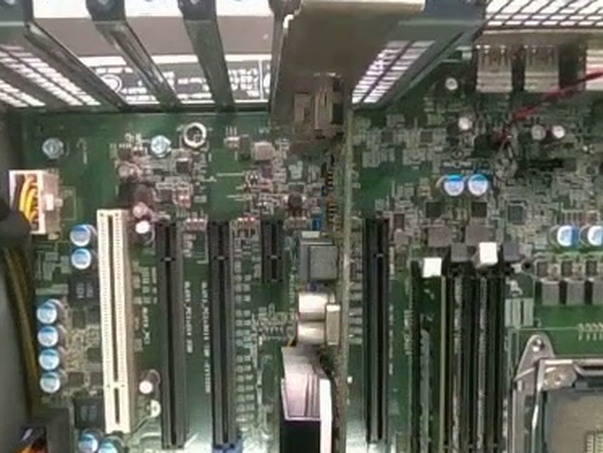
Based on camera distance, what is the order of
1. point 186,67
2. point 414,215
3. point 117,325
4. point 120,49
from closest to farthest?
1. point 120,49
2. point 186,67
3. point 117,325
4. point 414,215

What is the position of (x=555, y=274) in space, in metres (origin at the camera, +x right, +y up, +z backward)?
(0.103, -0.020, -0.261)

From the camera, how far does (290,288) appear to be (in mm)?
255

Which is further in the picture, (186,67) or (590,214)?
(590,214)

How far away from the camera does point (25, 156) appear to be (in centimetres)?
24.8

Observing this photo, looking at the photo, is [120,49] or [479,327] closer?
[120,49]

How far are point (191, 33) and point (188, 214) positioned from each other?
4.17 inches

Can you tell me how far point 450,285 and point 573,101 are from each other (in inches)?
3.34

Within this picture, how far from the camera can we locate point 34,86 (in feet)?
0.669

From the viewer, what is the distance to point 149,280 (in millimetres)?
250

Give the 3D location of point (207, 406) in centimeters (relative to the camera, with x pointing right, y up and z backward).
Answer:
(-3.8, -7.3, -25.1)

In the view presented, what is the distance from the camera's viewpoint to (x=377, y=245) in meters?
0.251

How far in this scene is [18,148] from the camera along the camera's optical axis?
0.814 ft

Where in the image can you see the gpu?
[311, 419]

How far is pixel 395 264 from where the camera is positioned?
0.257 meters

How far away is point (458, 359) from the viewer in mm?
258

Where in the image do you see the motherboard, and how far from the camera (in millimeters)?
(540, 159), 256 millimeters

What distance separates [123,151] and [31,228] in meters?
0.053

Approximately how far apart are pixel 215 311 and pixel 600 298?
0.154 m
